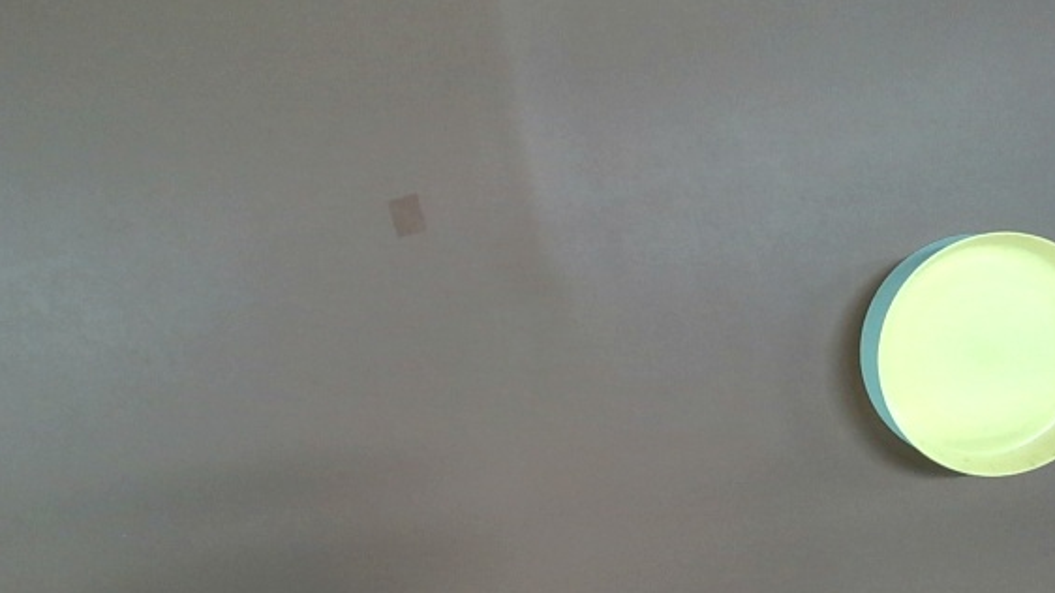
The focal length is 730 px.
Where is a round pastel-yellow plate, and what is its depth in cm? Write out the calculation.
Location: (986, 329)
Endpoints: (985, 235), (985, 475)
Apparent span = 475 - 235 = 240 px
True span ~ 18.8 cm
Depth = focal length * true span / apparent span = 730 * 18.8 / 240 = 57.2 cm
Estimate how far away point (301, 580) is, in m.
0.586
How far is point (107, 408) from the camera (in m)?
0.573
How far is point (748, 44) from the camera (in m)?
0.555
